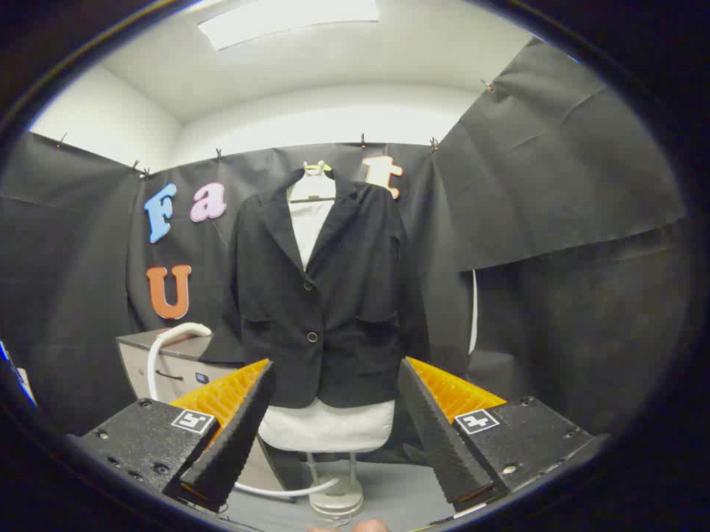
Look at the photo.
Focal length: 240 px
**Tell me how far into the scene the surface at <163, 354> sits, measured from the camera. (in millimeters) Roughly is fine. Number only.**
467

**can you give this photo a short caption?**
dark blazer on a dress form

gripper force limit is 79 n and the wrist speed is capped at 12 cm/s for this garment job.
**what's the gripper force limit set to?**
the gripper force limit is 79 n.

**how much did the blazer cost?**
i can't tell its price from the photo.

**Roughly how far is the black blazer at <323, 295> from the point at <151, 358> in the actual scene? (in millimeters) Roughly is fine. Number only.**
551

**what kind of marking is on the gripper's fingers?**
each one has a small black and white square marker on it.

